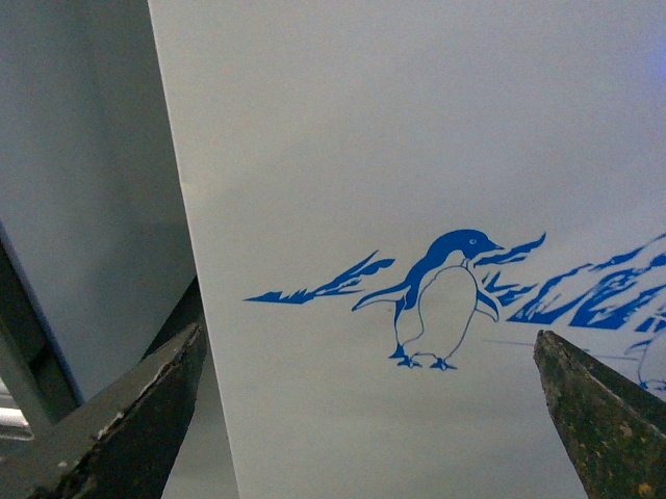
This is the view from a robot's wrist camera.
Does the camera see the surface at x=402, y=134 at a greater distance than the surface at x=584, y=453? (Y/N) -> Y
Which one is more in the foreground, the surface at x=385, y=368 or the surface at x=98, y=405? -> The surface at x=98, y=405
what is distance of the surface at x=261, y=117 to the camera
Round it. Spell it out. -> Twenty-three centimetres
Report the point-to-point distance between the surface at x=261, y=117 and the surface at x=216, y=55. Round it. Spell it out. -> Four centimetres
